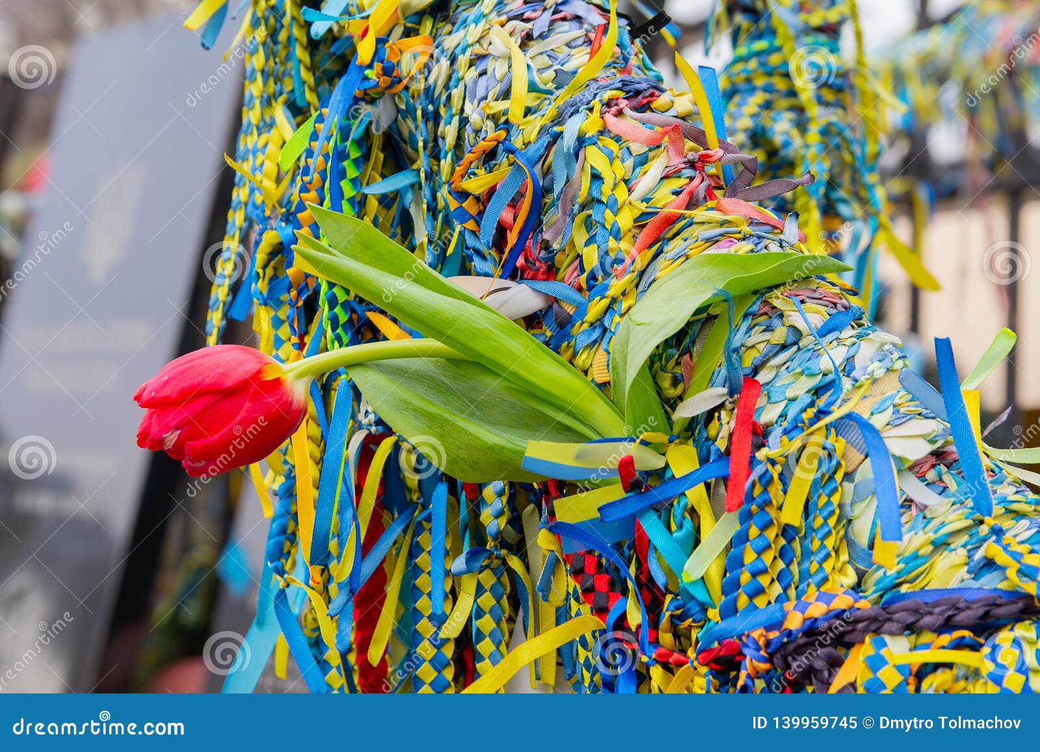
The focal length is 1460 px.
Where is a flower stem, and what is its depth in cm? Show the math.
Location: (368, 355)
Opposite edges: (283, 365), (464, 355)
Span in pixels = √((464 - 283)² + (365 - 355)²) = 181 px
Physical span ≈ 6.4 cm
Depth = focal length · physical span / span in pixels = 1460 · 6.4 / 181 = 51.6 cm
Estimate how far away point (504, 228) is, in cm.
59.1
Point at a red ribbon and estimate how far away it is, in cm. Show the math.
Location: (741, 443)
Opposite edges: (732, 510), (750, 377)
Span in pixels = √((750 - 732)² + (510 - 377)²) = 134 px
Physical span ≈ 4.4 cm
Depth = focal length · physical span / span in pixels = 1460 · 4.4 / 134 = 47.9 cm
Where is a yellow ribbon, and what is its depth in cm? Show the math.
Location: (389, 603)
Opposite edges: (372, 665), (412, 522)
Span in pixels = √((412 - 372)² + (665 - 522)²) = 148 px
Physical span ≈ 6.3 cm
Depth = focal length · physical span / span in pixels = 1460 · 6.3 / 148 = 62.1 cm
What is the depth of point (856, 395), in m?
0.477
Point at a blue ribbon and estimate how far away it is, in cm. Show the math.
Location: (962, 428)
Opposite edges: (937, 336), (987, 516)
Span in pixels = √((987 - 937)² + (516 - 336)²) = 187 px
Physical span ≈ 5.9 cm
Depth = focal length · physical span / span in pixels = 1460 · 5.9 / 187 = 46.1 cm
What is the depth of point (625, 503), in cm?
51.1
